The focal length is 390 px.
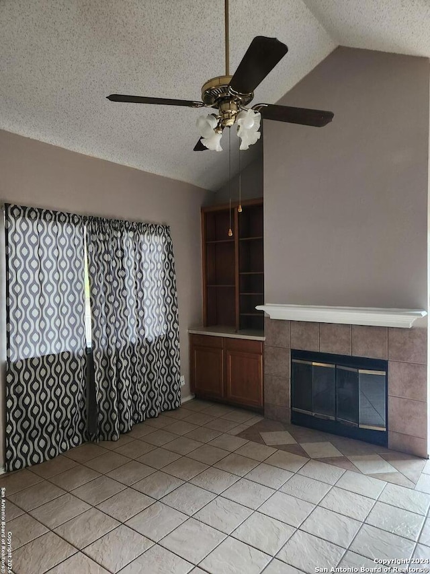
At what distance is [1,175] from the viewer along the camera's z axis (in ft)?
10.3

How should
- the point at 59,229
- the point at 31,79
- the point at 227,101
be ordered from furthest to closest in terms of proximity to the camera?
the point at 59,229
the point at 31,79
the point at 227,101

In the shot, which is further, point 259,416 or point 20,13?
point 259,416

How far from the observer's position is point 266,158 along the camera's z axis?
415cm

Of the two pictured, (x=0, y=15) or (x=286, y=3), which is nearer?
(x=0, y=15)

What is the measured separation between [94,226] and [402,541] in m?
3.35

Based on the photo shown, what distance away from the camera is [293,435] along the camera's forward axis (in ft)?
12.4

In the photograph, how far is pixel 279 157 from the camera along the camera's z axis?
407cm

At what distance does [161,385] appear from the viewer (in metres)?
4.41

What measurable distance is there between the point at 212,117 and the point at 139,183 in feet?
8.25

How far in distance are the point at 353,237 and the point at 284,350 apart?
132cm

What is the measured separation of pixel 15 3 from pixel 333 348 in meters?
3.54

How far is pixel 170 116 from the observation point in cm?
370

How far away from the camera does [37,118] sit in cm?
318

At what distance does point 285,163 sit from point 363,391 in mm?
2351

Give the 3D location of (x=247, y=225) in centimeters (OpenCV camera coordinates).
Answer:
(42, -78, 502)

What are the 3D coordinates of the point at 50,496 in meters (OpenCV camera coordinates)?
(-1.18, 1.50, 2.83)

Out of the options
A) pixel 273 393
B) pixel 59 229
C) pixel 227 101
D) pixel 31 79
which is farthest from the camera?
pixel 273 393

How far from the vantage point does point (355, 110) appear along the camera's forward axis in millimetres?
3598

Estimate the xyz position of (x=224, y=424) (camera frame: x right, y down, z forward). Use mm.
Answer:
(101, 1428, 4098)

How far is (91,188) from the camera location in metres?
3.80

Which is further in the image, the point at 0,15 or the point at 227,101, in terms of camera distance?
the point at 0,15

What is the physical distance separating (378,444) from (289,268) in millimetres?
1825
